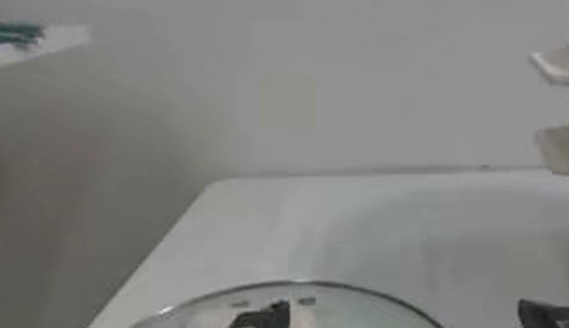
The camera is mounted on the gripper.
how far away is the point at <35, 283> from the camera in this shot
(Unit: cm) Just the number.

90.0

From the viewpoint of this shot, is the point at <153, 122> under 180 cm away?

Yes

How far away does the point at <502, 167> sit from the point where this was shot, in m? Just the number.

0.698

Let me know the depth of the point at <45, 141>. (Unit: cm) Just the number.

81.5

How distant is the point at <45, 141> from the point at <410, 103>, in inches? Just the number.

19.1

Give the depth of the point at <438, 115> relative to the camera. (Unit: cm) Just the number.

69.7

